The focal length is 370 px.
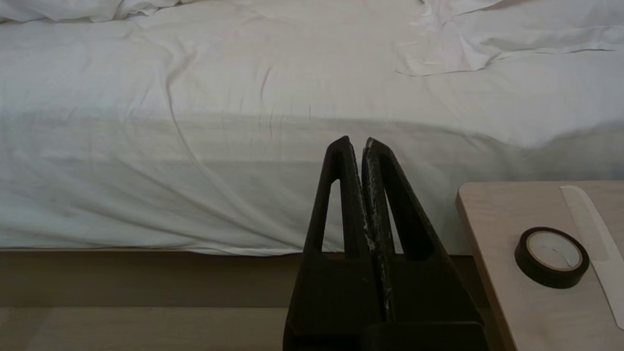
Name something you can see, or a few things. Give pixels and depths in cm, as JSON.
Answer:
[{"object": "white comb", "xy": [603, 254], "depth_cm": 33.1}, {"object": "pale wooden counter", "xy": [514, 311], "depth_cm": 29.7}]

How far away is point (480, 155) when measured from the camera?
435 millimetres

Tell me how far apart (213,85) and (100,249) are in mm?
335

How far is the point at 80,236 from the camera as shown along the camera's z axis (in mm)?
578

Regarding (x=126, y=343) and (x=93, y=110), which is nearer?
(x=93, y=110)

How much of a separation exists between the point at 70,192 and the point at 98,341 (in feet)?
1.56

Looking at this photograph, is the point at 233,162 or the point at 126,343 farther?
the point at 126,343

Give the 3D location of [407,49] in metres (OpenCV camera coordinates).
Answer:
(0.135, -0.181, 0.513)

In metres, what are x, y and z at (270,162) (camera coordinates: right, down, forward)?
(-0.054, -0.018, 0.475)

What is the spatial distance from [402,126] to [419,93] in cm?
5.1

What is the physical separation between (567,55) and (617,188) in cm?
19.1

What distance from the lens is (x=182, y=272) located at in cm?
76.7

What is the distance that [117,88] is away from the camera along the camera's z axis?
485mm

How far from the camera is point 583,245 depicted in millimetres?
340

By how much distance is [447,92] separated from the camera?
446 mm

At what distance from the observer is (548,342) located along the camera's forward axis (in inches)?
10.98

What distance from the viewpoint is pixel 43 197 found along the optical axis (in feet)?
1.77

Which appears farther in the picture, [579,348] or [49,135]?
[49,135]
